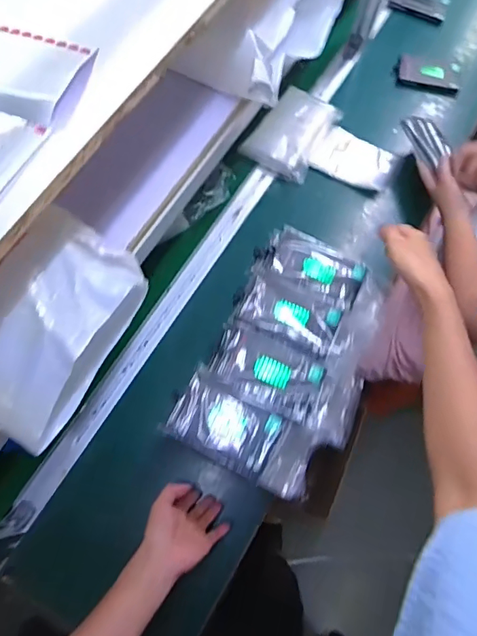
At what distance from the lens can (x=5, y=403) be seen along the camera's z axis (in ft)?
1.59

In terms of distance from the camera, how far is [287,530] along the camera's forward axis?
132.4cm

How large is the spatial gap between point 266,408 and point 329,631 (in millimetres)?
1025

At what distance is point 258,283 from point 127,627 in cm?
42.8

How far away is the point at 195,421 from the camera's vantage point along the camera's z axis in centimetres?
58.6

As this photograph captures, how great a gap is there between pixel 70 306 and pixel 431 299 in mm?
375

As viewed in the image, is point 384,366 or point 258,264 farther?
point 384,366

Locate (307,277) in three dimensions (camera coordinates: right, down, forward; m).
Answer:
(0.096, -0.056, 0.654)

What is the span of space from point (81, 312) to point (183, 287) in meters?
0.39

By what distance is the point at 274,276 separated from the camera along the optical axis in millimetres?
654

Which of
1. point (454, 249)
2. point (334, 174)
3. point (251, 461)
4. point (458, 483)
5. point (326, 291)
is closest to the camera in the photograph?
point (458, 483)

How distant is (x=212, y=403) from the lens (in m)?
0.60

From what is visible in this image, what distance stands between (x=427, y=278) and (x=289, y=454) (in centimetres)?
27.1

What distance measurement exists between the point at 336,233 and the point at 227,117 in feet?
1.08

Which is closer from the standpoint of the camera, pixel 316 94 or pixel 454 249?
pixel 454 249

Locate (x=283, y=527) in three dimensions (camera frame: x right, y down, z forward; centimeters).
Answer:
(12.6, 59.1, 132.6)

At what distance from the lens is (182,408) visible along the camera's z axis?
588 mm

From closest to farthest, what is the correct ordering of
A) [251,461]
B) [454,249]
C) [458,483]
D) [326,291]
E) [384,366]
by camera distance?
[458,483] → [251,461] → [326,291] → [454,249] → [384,366]

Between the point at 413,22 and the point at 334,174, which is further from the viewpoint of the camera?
the point at 413,22

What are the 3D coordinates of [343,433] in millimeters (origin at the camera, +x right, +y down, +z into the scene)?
(137, 150, 613)

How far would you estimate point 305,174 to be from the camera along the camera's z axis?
2.996ft

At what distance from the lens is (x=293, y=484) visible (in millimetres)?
593

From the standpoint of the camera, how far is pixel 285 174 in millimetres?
919
